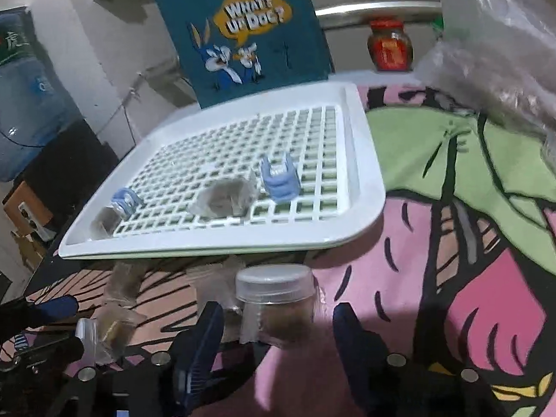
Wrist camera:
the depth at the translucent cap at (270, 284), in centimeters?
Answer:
12.0
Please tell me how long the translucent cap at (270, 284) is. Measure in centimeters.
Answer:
3.8
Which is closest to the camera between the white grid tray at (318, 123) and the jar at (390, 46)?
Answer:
white grid tray
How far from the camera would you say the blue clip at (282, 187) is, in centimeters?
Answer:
17.3
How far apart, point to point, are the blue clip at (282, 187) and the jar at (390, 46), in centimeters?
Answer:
38.0
